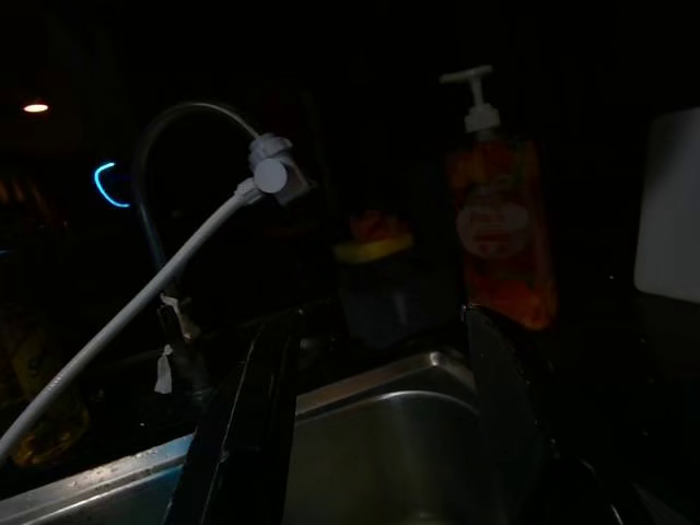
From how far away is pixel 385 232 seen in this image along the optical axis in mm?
500

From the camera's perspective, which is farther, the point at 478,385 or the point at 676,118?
the point at 676,118

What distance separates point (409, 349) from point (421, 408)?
0.260 feet

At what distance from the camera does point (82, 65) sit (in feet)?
1.563

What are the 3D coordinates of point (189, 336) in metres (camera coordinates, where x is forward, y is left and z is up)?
(0.452, 0.162, -0.086)

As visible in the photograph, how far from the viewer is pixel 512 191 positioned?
43.0 cm

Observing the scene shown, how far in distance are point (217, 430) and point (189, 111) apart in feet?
1.284

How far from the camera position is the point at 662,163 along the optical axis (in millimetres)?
469

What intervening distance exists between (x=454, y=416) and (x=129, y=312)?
30.8cm

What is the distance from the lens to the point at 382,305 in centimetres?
51.8

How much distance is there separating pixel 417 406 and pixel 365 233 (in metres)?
0.193

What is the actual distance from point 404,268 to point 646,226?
26.9 centimetres

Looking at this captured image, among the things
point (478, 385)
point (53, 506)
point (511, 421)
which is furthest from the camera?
point (53, 506)

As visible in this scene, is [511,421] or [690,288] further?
[690,288]

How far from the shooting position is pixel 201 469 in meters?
0.062

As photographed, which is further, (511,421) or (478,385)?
(478,385)

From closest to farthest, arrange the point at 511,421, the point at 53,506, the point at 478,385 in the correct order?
the point at 511,421 < the point at 478,385 < the point at 53,506

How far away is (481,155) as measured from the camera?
1.443 ft

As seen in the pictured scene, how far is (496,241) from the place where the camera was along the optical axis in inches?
17.80

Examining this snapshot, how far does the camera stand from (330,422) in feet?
1.505

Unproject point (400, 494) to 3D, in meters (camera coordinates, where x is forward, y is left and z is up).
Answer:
(0.467, -0.056, -0.258)

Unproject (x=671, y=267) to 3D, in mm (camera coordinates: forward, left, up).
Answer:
(460, -337, -16)

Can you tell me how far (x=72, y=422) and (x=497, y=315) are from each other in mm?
522
